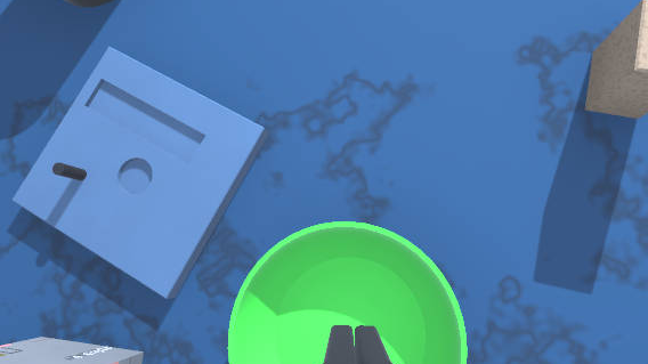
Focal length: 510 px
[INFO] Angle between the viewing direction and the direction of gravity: 12 degrees
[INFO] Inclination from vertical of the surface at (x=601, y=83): 0 degrees
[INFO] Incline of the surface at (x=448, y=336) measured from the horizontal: 63 degrees
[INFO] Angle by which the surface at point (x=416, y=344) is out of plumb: 90 degrees
